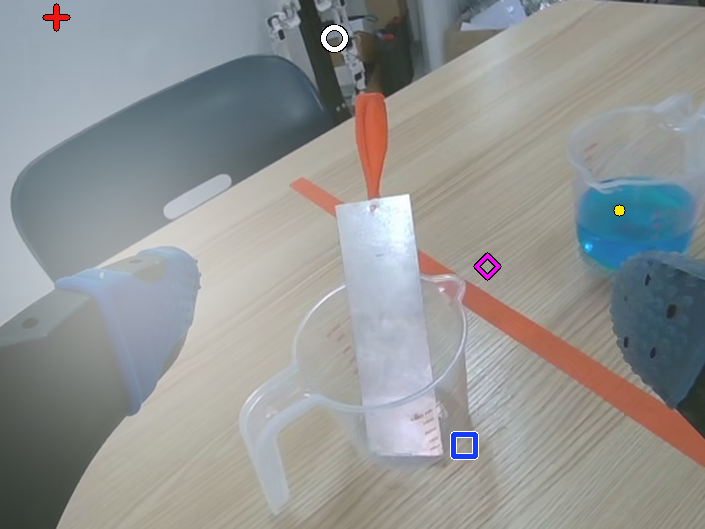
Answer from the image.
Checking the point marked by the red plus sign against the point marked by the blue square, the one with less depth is the point marked by the blue square.
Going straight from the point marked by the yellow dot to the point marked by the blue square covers 18 cm.
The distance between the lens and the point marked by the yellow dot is 33 cm.
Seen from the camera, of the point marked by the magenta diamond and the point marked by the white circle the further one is the point marked by the white circle.
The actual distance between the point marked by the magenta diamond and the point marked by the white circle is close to 190 cm.
